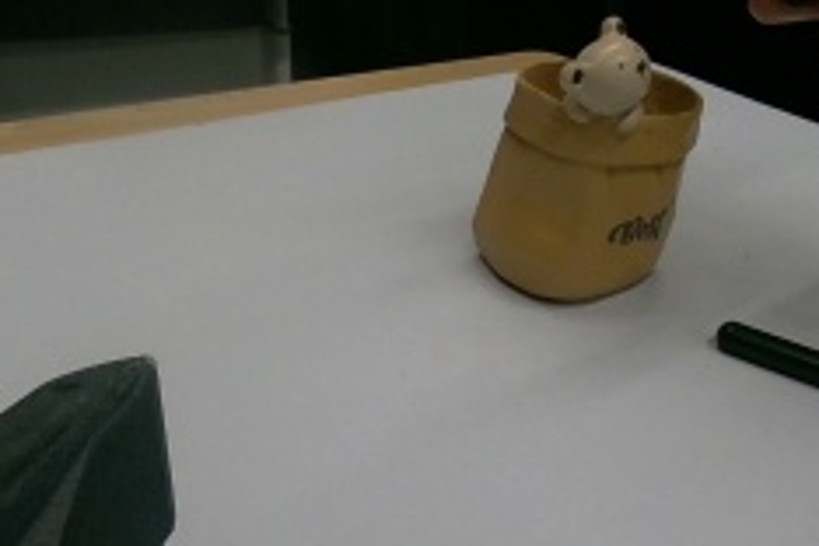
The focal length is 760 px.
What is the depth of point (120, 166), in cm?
37.0
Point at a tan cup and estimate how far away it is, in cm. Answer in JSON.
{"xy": [575, 215], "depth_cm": 28.5}
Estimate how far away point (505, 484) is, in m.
0.224
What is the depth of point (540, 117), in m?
0.275
